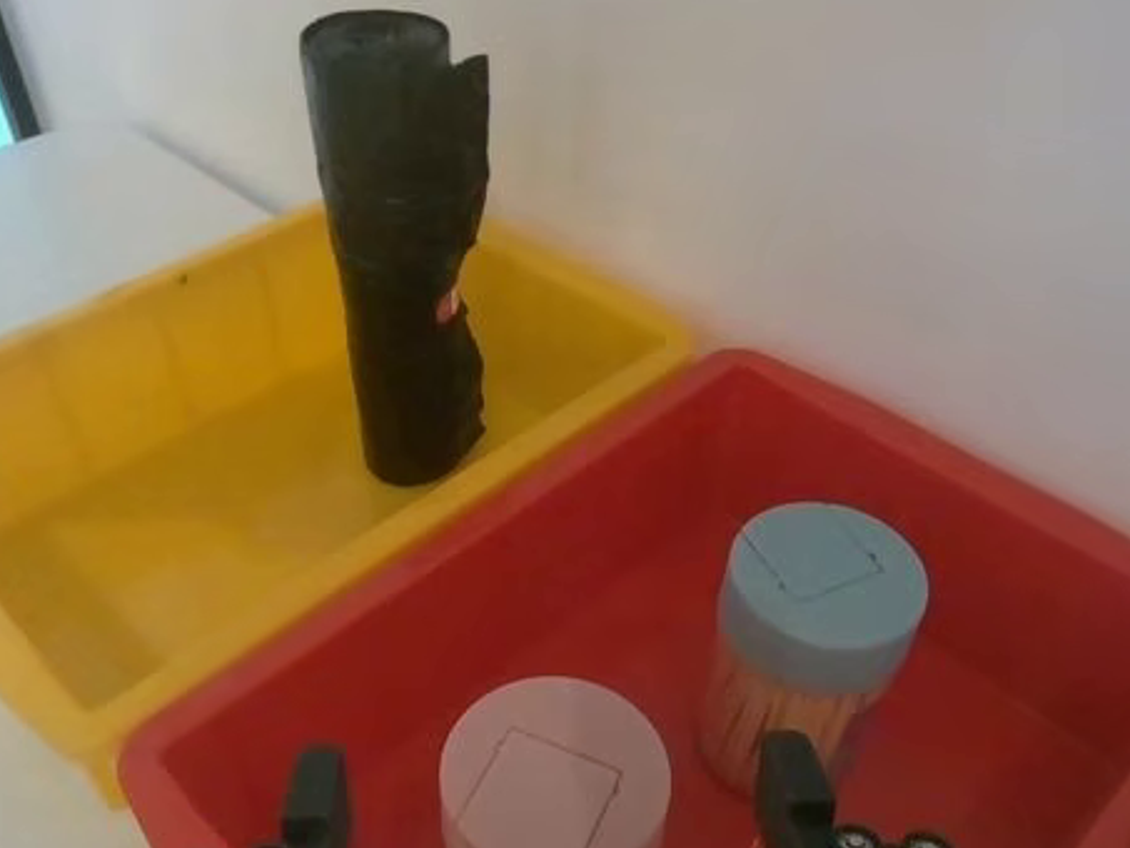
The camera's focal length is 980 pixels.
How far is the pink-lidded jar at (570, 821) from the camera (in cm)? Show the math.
True size ≈ 4.6 cm
Edge pixels: (442, 821), (667, 821)
Size in pixels = 667 - 442 = 225 px
Depth = focal length * true size / size in pixels = 980 * 4.6 / 225 = 20.0 cm
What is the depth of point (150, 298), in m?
0.39
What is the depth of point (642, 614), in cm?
34.8
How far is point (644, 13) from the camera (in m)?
0.34
